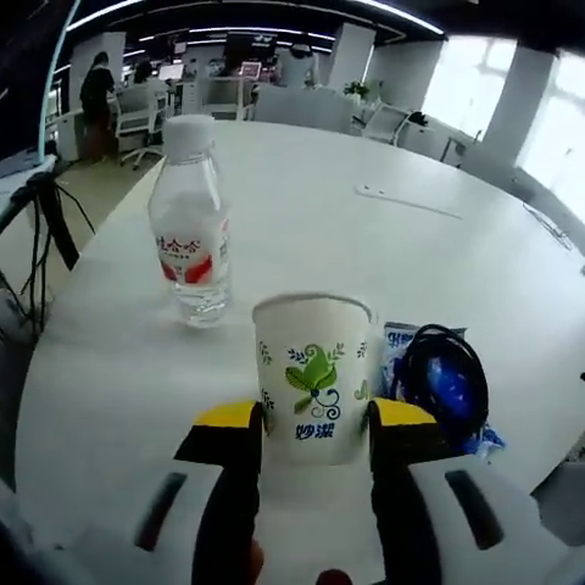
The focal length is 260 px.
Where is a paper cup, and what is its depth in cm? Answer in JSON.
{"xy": [312, 334], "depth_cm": 10.7}
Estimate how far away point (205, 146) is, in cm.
12.3
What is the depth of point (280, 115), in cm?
91.8
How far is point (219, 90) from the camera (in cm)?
177.5
